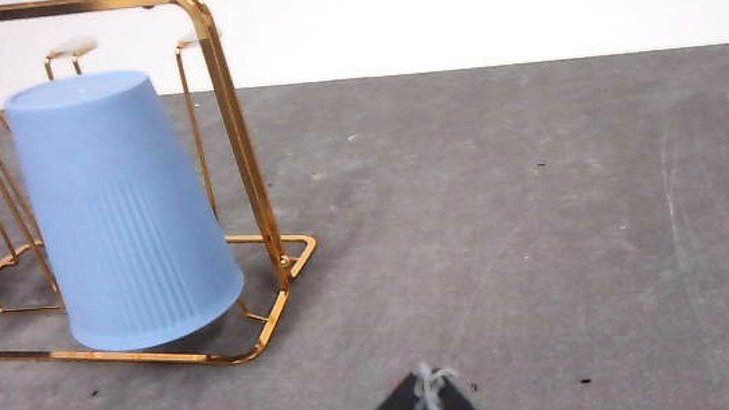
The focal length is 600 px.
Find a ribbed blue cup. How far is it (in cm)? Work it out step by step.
Pixel: (144, 265)
Edges: (84, 74), (168, 341)
Size in the image = √((168 − 84)² + (341 − 74)²) = 280 px
Physical size ≈ 12.0 cm
Distance = focal length × physical size ÷ size in the image = 600 × 12.0 ÷ 280 = 25.7 cm
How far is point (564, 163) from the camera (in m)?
0.479
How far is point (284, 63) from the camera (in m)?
0.724
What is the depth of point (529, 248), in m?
0.384
